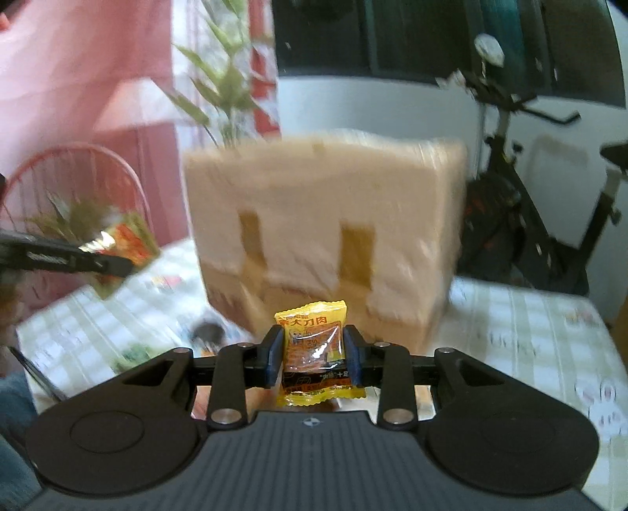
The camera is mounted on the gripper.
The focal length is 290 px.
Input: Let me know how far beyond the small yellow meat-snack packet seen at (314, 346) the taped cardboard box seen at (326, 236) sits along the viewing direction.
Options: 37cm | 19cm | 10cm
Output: 10cm
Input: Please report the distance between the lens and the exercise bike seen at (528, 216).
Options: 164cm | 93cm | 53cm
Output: 93cm
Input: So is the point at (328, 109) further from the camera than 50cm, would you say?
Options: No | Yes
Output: Yes
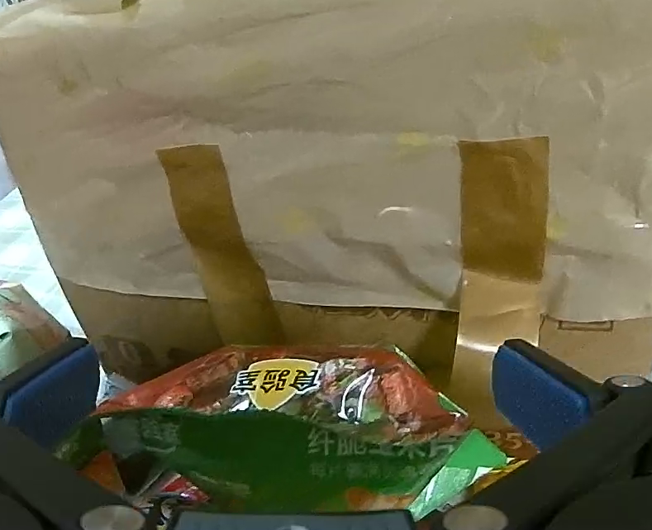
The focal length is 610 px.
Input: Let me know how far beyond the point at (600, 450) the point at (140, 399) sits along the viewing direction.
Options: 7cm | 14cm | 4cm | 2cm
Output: 14cm
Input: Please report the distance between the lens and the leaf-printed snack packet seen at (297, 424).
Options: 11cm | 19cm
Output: 19cm
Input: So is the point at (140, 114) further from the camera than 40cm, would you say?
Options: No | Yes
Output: No
